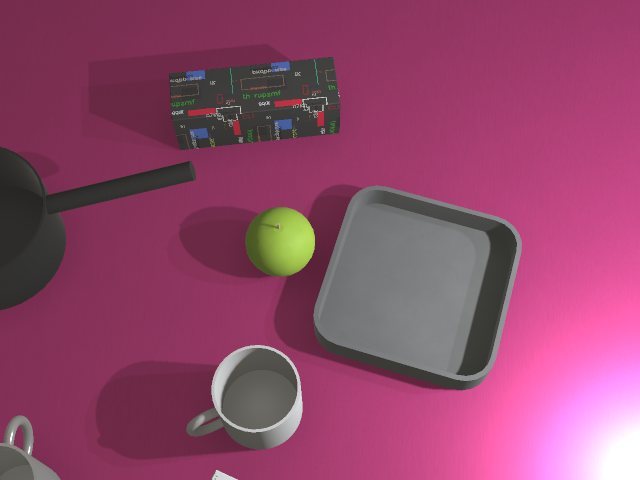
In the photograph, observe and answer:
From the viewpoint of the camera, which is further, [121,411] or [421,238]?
[421,238]

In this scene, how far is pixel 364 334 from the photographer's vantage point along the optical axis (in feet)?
3.339

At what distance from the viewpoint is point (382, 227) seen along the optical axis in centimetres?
107.3

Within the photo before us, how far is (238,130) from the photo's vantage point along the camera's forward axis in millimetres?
1096

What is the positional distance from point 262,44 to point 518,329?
19.68 inches

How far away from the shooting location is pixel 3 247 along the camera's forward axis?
1064mm

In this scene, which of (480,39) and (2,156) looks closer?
(2,156)

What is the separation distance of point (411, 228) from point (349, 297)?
11.6 centimetres

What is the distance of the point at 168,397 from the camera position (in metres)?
0.992

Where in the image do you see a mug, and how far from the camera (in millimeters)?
[14,459], 930 millimeters

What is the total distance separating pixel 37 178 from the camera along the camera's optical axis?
3.294ft

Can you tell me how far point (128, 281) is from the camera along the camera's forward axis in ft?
3.443

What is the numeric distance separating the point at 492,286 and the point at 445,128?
220 millimetres

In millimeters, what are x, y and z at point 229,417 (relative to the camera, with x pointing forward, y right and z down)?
(978, -99, 194)

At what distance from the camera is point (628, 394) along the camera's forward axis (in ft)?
3.248

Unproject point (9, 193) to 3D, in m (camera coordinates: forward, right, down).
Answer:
(1.094, -0.379, -0.057)

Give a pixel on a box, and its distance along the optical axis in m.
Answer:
(255, 103), 1.068 m

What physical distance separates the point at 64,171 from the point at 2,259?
0.134 metres

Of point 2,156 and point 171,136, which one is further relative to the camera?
point 171,136
